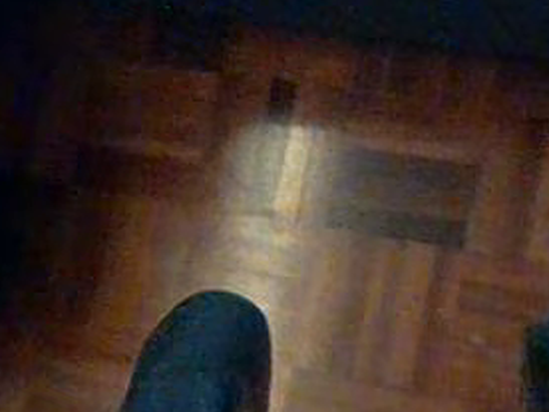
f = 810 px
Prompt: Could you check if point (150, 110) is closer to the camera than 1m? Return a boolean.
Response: True

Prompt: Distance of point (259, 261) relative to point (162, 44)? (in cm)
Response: roughly 22.3cm

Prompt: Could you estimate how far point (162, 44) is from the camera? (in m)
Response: About 0.771m.

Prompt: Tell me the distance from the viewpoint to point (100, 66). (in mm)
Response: Around 784mm.

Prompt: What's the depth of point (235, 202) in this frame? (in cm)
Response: Depth: 72.9cm.

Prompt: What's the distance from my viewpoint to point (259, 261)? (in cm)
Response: Point (259, 261) sits about 71.4cm away.

